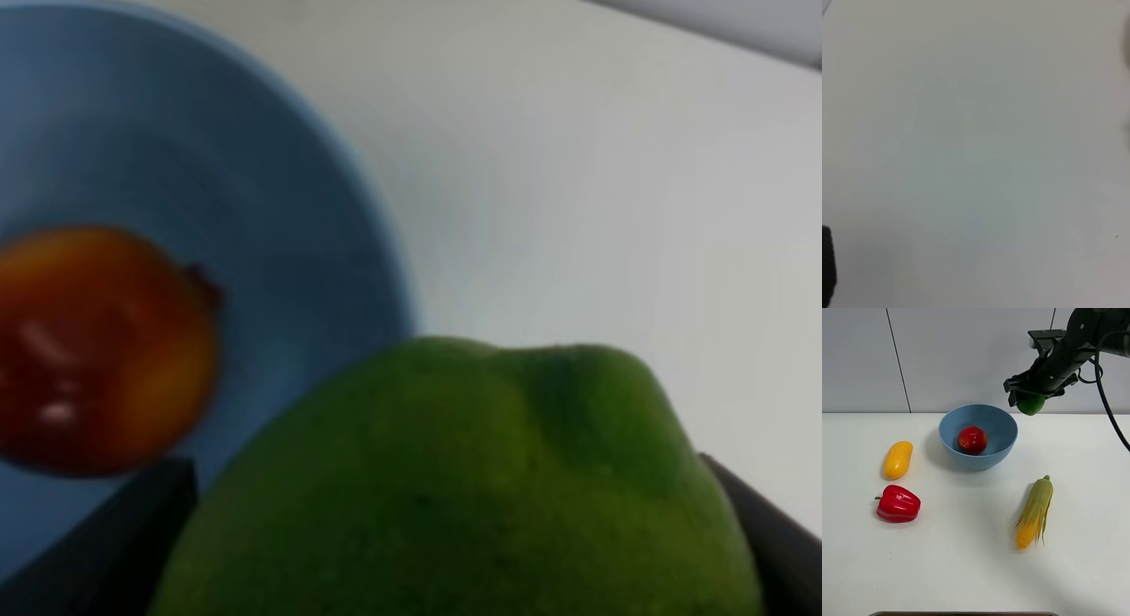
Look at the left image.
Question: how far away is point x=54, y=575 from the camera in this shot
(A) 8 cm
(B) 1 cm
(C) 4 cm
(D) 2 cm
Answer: A

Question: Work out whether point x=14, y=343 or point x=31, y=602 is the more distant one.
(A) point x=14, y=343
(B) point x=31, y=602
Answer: A

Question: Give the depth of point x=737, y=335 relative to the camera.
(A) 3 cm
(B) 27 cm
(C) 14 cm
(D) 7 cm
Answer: B

